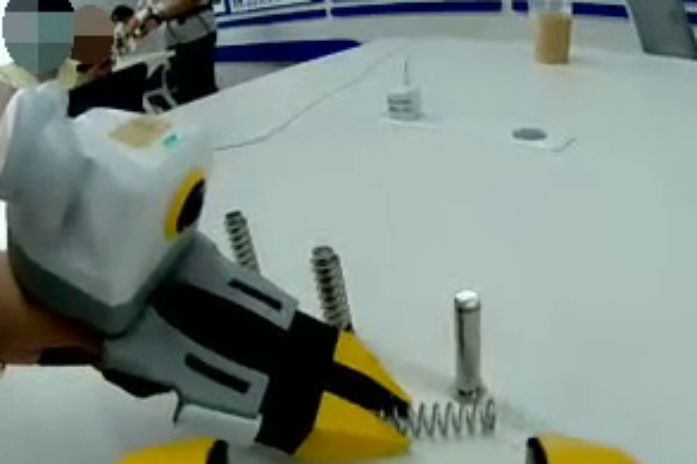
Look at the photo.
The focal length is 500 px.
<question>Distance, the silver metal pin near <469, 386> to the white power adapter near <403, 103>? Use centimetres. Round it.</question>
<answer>44 cm</answer>
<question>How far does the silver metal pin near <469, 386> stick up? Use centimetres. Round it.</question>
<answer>6 cm</answer>
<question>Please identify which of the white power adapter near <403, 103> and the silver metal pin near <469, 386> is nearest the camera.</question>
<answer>the silver metal pin</answer>
